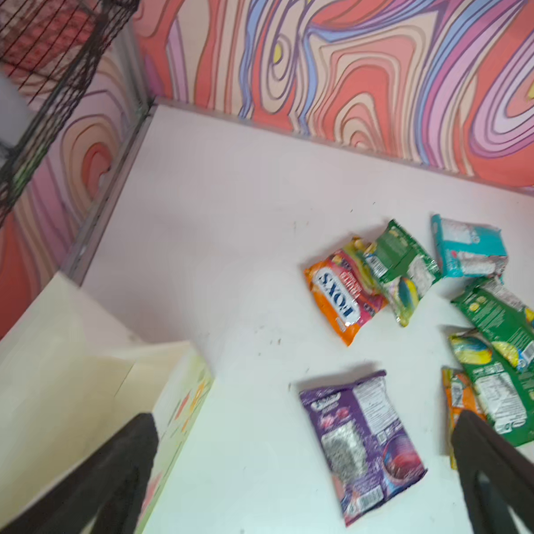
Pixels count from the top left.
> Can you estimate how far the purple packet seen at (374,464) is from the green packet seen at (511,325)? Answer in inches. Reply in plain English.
The estimated distance from the purple packet seen at (374,464) to the green packet seen at (511,325) is 12.5 in.
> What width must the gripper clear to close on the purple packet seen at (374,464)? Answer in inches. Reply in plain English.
The width across the purple packet seen at (374,464) works out to 4.6 in.
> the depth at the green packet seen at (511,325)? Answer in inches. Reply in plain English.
The z-distance from the camera to the green packet seen at (511,325) is 19.8 in.
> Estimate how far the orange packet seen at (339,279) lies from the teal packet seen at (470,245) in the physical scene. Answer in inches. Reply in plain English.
The direct distance between the teal packet seen at (470,245) and the orange packet seen at (339,279) works out to 11.3 in.
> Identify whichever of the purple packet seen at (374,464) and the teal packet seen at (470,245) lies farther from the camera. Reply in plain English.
Out of the purple packet seen at (374,464) and the teal packet seen at (470,245), the one further from the camera is the teal packet.
